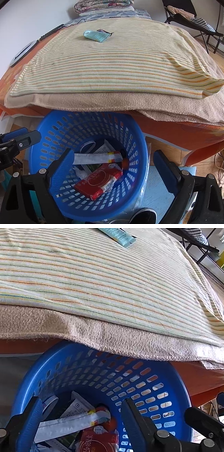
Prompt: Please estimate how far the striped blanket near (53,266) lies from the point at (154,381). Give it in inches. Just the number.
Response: 9.2

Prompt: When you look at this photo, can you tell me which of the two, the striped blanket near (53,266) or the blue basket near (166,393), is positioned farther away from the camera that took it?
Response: blue basket

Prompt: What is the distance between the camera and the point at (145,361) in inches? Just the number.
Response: 10.4

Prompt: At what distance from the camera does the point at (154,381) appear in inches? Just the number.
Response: 10.9

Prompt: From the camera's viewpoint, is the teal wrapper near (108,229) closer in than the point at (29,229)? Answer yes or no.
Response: no

